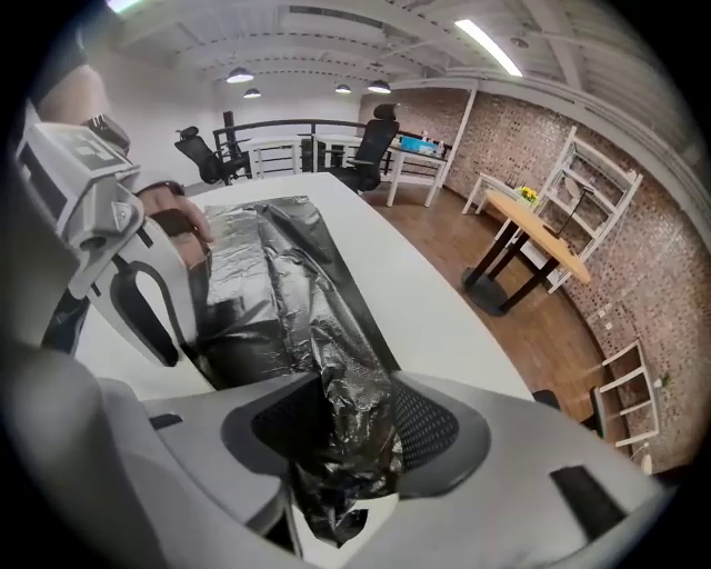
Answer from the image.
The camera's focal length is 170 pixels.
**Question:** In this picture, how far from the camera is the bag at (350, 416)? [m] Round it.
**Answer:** I'd say 0.10 meters.

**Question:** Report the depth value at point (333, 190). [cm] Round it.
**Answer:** I'd estimate 39 centimeters.

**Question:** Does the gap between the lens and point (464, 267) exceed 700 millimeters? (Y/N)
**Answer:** Y.

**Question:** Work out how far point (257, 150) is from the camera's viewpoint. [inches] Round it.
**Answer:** Maybe 67 inches.

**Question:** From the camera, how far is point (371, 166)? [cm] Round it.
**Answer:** 131 centimeters or so.

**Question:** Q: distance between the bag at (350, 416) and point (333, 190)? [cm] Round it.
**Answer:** About 44 centimeters.

